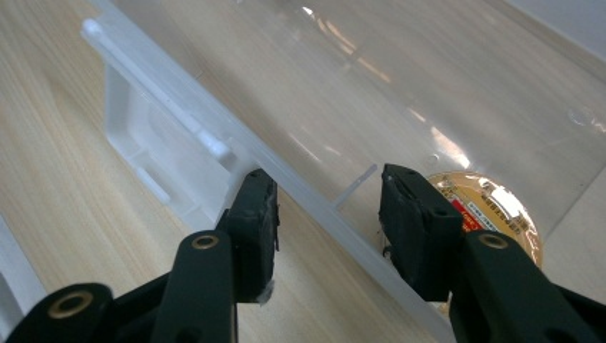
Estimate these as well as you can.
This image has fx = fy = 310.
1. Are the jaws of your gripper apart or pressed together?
They are apart.
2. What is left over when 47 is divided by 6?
The remainder is 5, since 6 times 7 is 42.
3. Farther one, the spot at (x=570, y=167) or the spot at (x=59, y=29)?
The spot at (x=59, y=29)
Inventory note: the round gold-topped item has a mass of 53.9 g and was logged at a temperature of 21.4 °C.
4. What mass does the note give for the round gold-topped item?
The note gives its mass as 53.9 g.
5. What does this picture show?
It shows a black two-jaw gripper straddling the edge of a clear plastic container that has a round gold-topped item inside.
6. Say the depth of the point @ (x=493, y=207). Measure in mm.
130 millimeters
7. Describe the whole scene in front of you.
Two black gripper jaws reach in over a surface with a light wood grain. Between them runs the pale edge of a clear plastic container, with a white handle-like part on its outer side. Inside the container, partly hidden by the right jaw, is a round item with a gold top and a red patch.
